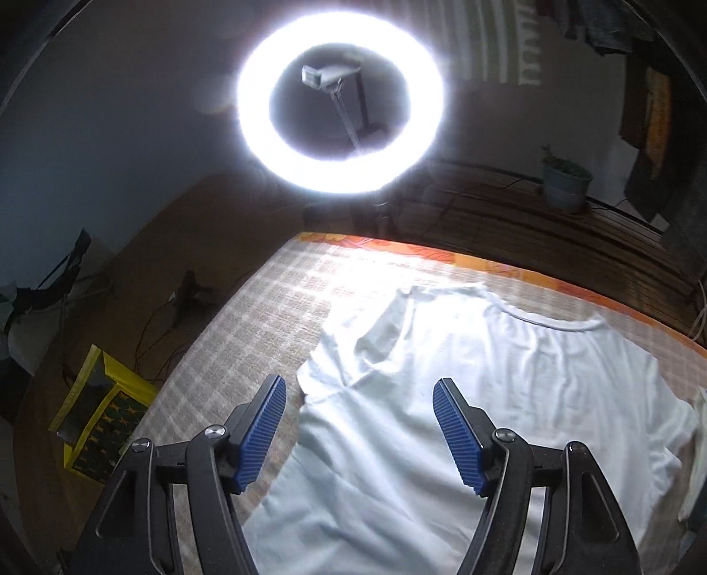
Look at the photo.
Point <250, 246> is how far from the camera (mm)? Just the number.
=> 1091
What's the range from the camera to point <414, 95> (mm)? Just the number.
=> 260
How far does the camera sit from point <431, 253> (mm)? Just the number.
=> 376
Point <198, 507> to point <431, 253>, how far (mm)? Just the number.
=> 385
